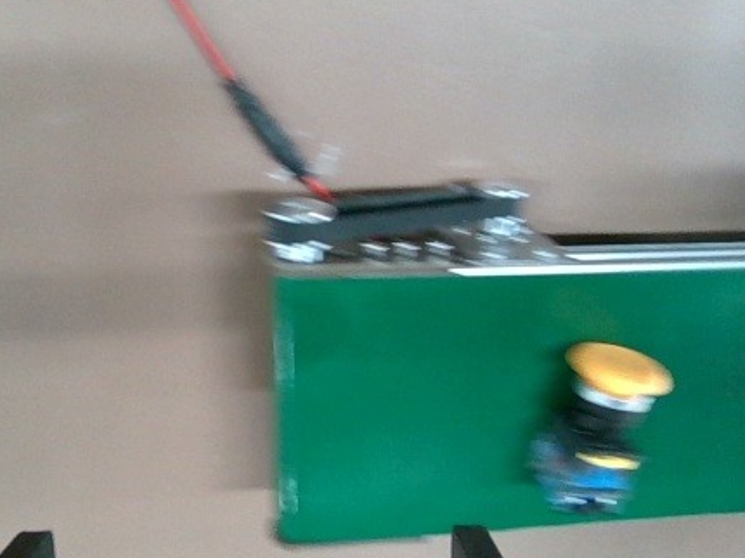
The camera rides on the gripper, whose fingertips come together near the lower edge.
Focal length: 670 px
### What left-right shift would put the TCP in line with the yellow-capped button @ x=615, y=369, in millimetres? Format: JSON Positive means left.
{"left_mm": -154}

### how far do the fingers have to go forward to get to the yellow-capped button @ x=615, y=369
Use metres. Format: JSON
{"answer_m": 0.143}

